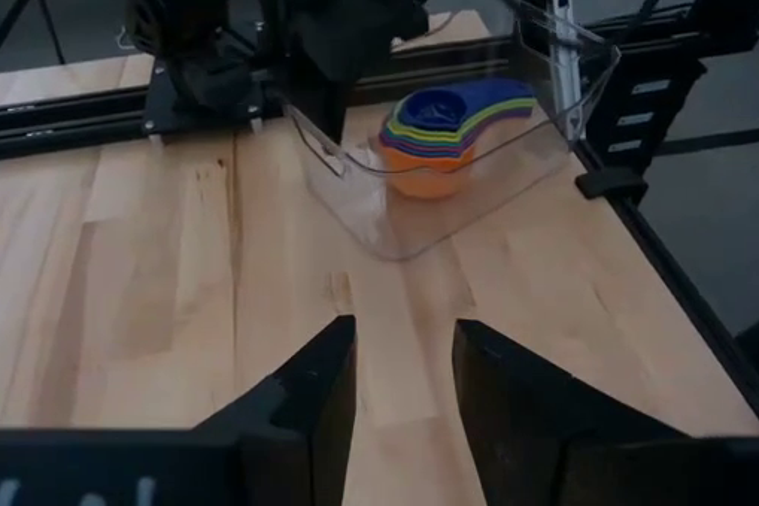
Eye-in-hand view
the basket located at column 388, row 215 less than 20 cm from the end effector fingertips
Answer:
No.
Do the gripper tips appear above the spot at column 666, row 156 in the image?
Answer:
No.
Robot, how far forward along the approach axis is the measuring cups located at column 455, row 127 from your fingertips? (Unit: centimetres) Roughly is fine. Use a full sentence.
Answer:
Along the tool axis, the measuring cups located at column 455, row 127 sits beyond the tool tip by 32 cm.
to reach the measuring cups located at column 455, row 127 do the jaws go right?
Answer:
Yes.
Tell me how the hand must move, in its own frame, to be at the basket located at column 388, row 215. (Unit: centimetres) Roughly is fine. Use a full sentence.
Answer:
The fingertips will meet the basket located at column 388, row 215 after a gripper-frame move of 1 cm right, 6 cm down and 33 cm forward.
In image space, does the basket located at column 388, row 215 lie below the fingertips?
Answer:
No.
